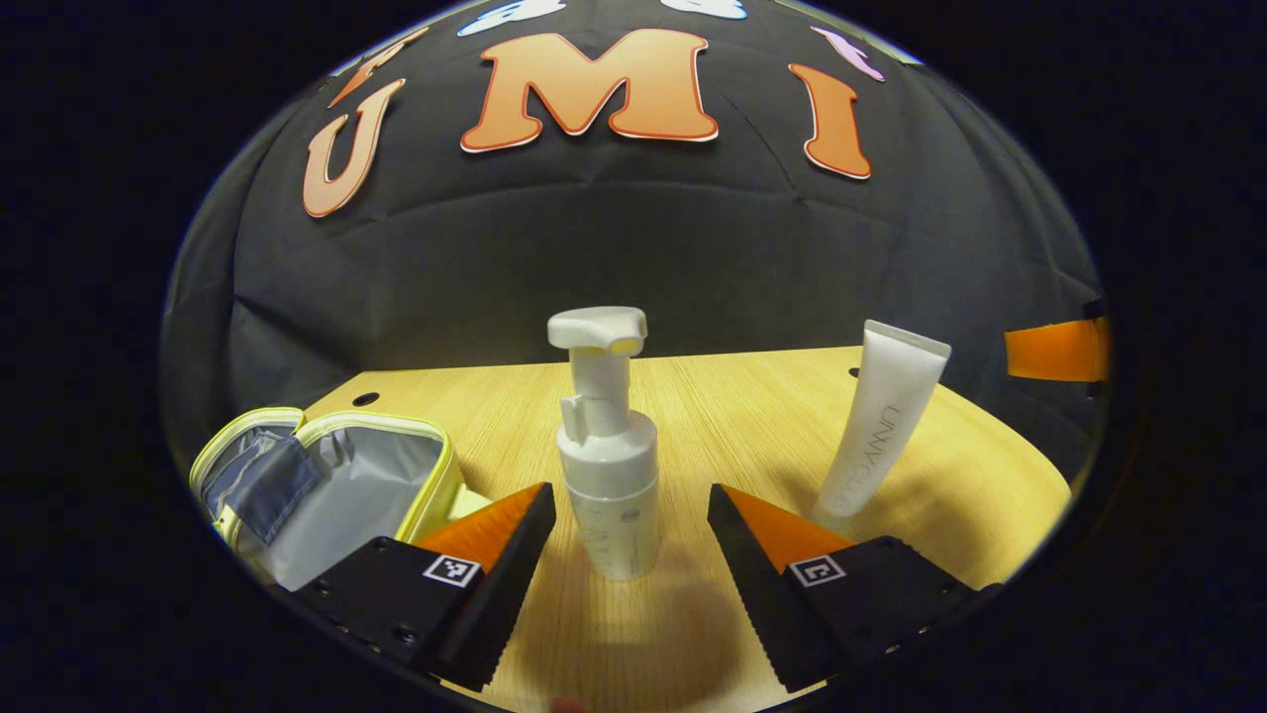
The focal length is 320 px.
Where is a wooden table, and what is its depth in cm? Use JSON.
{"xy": [713, 406], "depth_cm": 39.8}
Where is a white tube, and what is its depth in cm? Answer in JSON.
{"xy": [882, 427], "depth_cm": 14.2}
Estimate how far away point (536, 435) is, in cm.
35.2
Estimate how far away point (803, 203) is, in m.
0.41
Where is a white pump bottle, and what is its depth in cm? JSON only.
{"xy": [607, 465], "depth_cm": 11.6}
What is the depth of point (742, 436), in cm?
33.6
